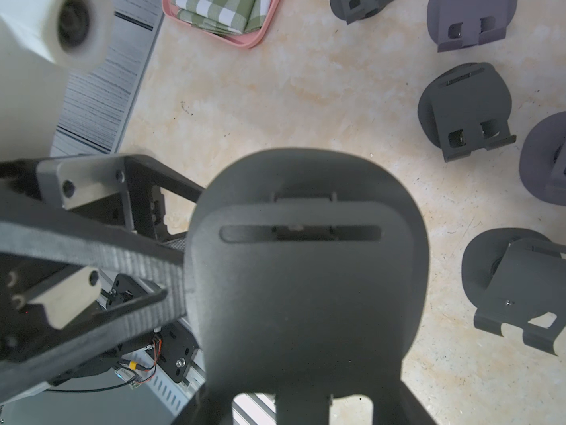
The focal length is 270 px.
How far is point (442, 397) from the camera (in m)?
0.280
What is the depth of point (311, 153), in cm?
7.6
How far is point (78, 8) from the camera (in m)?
0.099
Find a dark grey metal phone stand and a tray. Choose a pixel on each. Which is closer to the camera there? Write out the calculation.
Dark grey metal phone stand: at (465, 102), depth: about 26.6 cm
Tray: at (248, 40), depth: about 38.6 cm
Comparison: 26.6 < 38.6
Closer to the camera: dark grey metal phone stand
